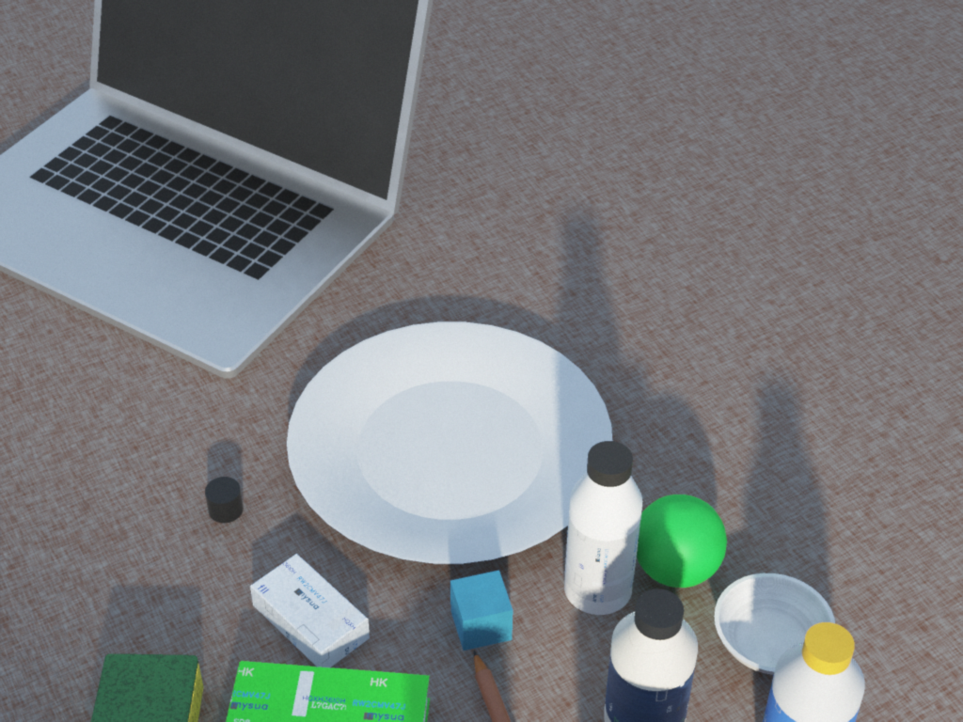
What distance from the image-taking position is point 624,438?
4.166ft

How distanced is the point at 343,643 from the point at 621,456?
0.767 feet

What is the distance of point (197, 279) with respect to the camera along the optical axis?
4.529 feet

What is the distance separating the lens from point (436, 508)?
3.981 feet

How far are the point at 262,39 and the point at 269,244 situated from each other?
0.193 m

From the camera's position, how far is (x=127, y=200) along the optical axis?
1.453 m

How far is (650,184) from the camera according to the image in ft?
4.901

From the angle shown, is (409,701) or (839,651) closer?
(839,651)

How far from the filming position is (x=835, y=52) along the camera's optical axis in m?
1.647

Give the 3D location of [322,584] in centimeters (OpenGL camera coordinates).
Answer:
(-11.3, -15.8, -113.7)

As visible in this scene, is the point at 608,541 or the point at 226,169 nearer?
the point at 608,541

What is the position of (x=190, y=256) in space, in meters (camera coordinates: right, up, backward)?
(-0.254, 0.091, -1.402)

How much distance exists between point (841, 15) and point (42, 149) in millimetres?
829

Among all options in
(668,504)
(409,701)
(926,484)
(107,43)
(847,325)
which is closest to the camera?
(409,701)

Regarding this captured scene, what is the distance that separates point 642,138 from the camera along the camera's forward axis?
154.3 centimetres

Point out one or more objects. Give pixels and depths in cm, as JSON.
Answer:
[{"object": "cube", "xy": [481, 610], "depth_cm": 110.9}, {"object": "ball", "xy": [681, 541], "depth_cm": 112.2}]

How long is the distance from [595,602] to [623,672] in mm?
123

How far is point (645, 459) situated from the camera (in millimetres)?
1254
